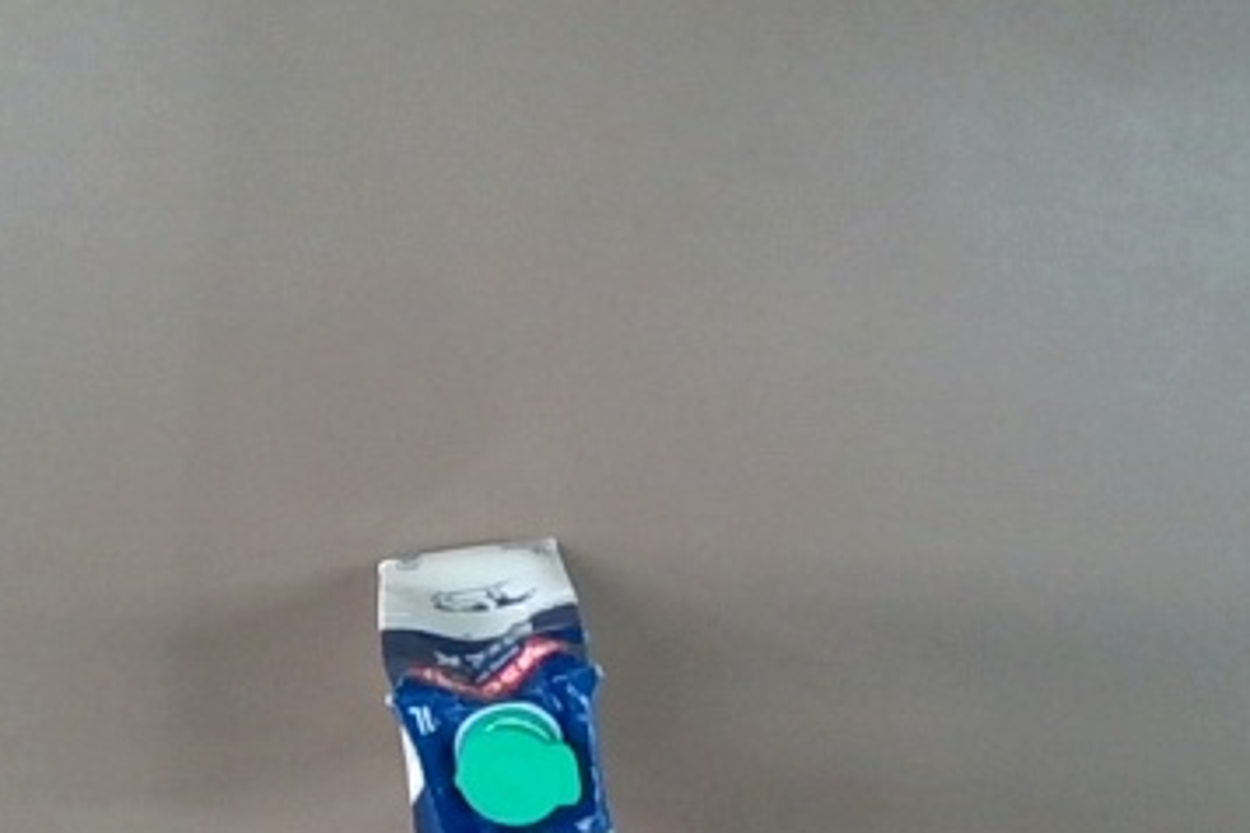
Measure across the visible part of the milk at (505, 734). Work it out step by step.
Physical size ≈ 5.5 cm
Endpoints: (407, 750), (593, 721)
Apparent size = √((593 − 407)² + (750 − 721)²) = 188 px
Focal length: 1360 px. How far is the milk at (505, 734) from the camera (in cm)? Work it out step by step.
Depth = focal length × physical size ÷ apparent size = 1360 × 5.5 ÷ 188 = 39.8 cm
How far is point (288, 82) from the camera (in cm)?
52.3
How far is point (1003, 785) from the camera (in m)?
0.595
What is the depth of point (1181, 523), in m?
0.570
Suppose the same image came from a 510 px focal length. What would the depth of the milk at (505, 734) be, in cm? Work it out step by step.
Depth = focal length × physical size ÷ apparent size = 510 × 5.5 ÷ 188 = 14.9 cm
